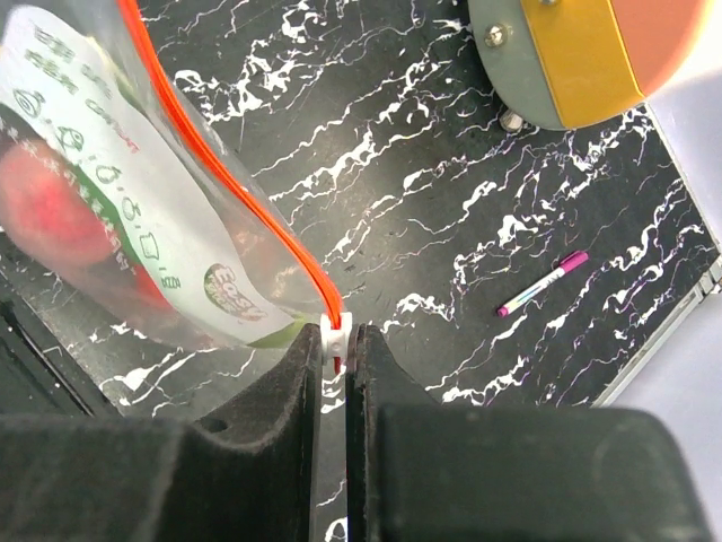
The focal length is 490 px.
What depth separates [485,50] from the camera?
1.642 ft

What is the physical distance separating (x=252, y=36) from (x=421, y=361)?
0.345 m

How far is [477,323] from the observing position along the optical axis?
0.517 m

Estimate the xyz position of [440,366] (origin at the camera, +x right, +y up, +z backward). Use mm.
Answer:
(81, -97, -498)

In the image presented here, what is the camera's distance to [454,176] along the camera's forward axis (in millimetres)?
516

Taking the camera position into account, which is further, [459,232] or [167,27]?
[459,232]

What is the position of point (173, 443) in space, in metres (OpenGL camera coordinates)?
(-0.014, -0.013, -0.037)

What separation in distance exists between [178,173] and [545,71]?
40.6 cm

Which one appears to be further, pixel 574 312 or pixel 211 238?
pixel 574 312

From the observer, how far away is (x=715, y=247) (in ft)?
2.208

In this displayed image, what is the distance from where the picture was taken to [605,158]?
23.67 inches

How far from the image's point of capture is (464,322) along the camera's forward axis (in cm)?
51.1

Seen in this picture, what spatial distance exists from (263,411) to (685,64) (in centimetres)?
41.2

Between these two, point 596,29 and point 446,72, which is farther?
point 446,72

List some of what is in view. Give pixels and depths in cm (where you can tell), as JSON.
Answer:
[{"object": "pink marker", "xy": [543, 282], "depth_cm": 54.5}, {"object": "pink-red round fruit", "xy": [46, 209]}, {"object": "white label", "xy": [114, 192]}, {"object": "small white slider", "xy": [335, 335], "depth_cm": 13.7}]

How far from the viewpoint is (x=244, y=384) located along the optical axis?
42.3 centimetres

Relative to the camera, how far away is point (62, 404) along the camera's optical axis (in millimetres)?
373

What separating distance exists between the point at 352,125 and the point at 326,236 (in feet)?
0.367
